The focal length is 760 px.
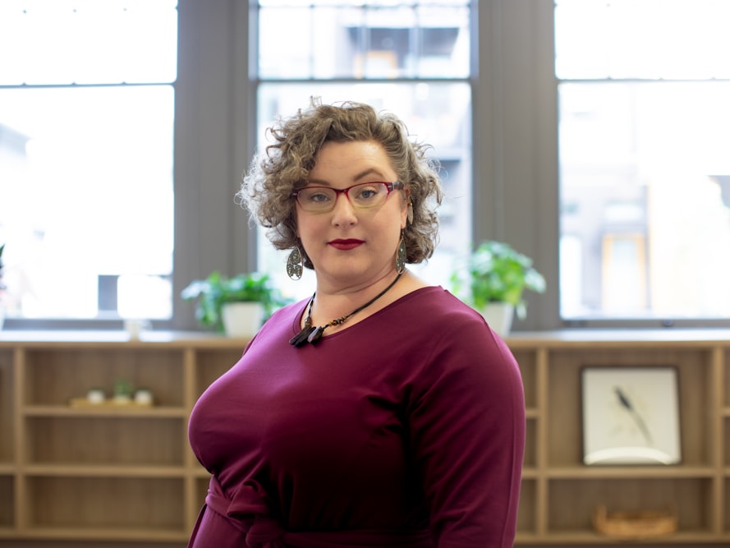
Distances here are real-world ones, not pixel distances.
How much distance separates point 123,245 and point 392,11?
1.87m

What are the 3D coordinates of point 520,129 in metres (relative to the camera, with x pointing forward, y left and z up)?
(3.79, -0.77, 0.72)

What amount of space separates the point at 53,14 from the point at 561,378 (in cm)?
323

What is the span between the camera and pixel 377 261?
1307mm

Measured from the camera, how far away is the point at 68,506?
3.65 m

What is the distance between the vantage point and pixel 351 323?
4.31 ft

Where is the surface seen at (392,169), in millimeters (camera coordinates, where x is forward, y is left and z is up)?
(1316, -48, 181)

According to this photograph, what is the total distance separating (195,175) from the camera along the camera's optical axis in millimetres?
3827

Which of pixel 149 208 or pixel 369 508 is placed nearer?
pixel 369 508

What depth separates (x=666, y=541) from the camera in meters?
3.46

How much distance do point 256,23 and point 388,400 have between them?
323 cm

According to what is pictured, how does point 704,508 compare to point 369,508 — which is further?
point 704,508

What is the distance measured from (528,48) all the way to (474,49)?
0.27m

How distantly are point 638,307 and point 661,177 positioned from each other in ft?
2.25

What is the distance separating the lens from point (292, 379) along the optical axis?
1.25 meters

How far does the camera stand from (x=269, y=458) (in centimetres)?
120

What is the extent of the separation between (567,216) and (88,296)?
2.53 meters

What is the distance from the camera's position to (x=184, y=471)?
135 inches

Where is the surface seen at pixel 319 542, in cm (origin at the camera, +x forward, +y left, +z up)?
(121, 7, -43)

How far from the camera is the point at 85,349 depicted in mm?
3600

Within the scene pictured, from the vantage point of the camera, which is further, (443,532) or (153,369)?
(153,369)
